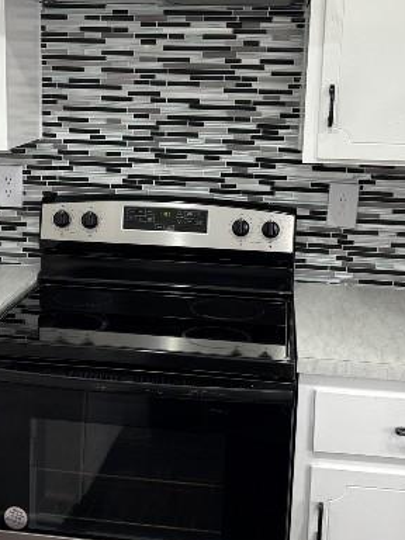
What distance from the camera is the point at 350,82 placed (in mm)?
1955

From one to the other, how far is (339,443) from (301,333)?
0.26m

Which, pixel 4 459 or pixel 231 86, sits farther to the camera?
pixel 231 86

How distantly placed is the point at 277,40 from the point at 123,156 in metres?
0.55

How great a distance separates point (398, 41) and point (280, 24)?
0.43m

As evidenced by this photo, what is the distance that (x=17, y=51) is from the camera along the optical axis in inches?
83.2

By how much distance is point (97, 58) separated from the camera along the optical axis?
2318mm

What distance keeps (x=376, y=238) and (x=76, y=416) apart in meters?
1.00

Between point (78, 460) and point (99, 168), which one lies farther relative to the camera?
point (99, 168)

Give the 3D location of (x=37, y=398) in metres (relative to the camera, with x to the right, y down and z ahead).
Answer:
(-0.38, 0.29, 1.88)

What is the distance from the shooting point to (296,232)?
7.65 feet

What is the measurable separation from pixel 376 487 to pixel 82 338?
2.44ft

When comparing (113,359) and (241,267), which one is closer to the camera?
(113,359)

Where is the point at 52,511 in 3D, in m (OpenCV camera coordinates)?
(-0.35, 0.56, 1.94)

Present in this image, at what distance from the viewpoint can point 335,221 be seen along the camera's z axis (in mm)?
2336

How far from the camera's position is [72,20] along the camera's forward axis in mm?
2292

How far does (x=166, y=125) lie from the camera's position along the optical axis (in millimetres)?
2344

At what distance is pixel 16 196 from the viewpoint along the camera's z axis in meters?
2.42

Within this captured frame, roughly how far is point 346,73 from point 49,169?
0.94 m

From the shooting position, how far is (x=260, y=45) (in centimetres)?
226

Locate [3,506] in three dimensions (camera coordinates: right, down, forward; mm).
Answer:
(-464, 548, 1937)
